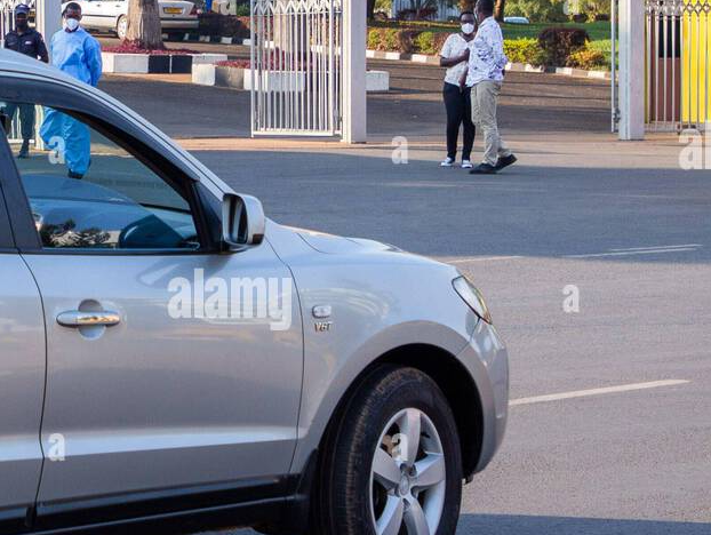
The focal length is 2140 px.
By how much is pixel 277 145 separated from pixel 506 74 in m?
20.6

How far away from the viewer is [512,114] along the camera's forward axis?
131ft

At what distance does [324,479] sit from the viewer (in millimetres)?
6805

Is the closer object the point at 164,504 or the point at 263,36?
the point at 164,504

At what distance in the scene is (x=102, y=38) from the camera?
64929 mm

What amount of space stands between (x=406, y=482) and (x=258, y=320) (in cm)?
87

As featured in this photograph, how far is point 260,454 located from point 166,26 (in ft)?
187

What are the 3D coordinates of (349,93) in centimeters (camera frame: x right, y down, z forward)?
(-10, -264, 3256)

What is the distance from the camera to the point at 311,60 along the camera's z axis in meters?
33.4

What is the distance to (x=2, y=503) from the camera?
5838 mm

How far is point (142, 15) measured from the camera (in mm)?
48568

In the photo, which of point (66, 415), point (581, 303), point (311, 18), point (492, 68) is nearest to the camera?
point (66, 415)

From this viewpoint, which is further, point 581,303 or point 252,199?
point 581,303

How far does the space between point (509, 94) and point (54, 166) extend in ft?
127

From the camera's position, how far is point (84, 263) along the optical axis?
6122mm

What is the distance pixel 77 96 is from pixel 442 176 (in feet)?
66.3

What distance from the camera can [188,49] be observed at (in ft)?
183

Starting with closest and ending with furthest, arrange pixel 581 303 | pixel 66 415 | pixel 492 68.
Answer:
pixel 66 415 < pixel 581 303 < pixel 492 68

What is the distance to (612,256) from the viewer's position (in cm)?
1841

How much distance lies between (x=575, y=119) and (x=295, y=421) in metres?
32.9

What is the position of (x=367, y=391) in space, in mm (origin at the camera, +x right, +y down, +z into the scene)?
(39, 400, 6890)

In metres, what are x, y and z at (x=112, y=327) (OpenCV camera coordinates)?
(-0.70, 0.17, 6.09)

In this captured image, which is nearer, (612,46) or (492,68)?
(492,68)
